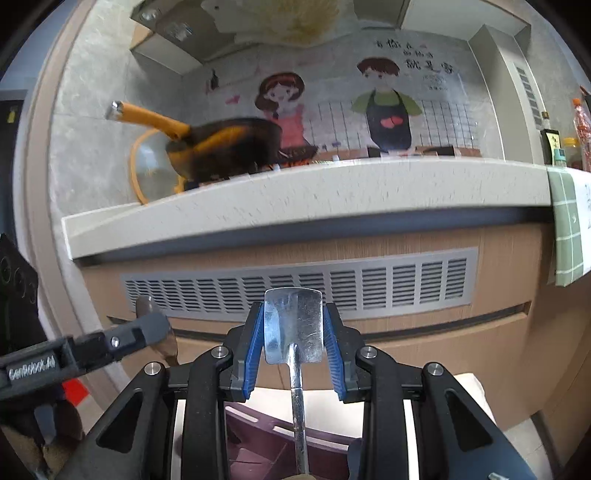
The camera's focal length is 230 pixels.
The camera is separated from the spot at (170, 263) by 12 inches.
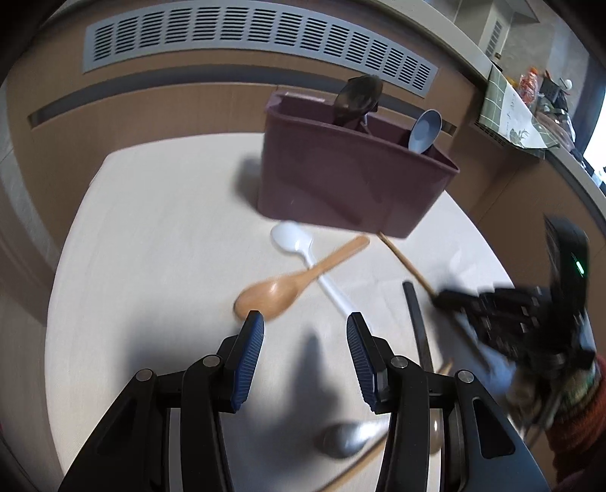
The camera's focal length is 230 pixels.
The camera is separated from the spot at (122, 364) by 4 inches.
